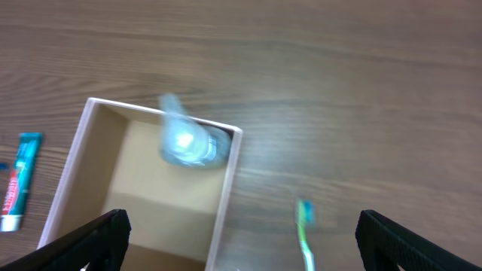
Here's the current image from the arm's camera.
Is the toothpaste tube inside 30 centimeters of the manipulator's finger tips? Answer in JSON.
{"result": false}

